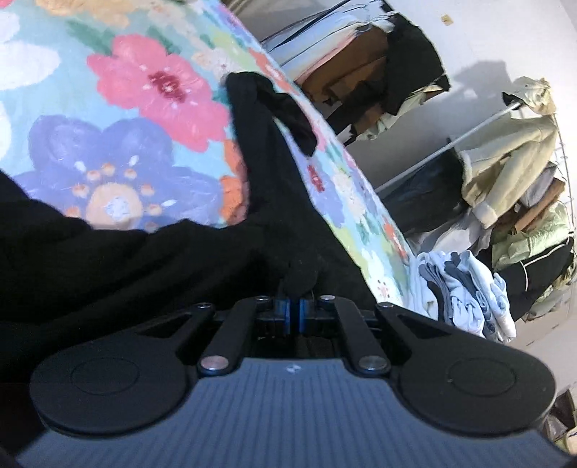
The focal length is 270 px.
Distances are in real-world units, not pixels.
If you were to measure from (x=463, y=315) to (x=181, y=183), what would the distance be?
20.09 inches

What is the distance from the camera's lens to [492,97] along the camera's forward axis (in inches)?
42.17

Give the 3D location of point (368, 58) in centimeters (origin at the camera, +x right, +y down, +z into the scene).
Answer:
(29.7, -65.8, 89.1)

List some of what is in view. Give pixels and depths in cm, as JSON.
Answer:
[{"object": "clothes rack", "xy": [469, 133], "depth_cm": 100.9}, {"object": "cream jacket", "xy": [505, 158], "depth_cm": 85.3}, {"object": "black garment", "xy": [152, 259], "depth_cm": 10.4}, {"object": "floral bedspread", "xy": [119, 108], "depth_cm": 14.1}]

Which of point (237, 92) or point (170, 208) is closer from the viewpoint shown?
point (170, 208)

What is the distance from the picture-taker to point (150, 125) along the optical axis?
16.2cm

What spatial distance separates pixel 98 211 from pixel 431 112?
1463 mm

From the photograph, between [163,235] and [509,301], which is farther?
[509,301]

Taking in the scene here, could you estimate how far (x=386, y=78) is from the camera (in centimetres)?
90.1

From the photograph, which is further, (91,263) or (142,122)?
(142,122)

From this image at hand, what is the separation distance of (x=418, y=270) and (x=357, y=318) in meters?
0.59

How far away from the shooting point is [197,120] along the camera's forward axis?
0.702 ft

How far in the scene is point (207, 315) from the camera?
0.277 ft

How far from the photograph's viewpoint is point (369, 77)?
3.042 feet

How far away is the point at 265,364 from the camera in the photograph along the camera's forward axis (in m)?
0.06

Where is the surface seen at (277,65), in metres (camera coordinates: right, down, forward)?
(-0.046, -0.464, 0.689)

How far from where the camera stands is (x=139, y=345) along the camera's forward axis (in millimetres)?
62

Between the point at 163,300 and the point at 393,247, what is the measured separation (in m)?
0.64
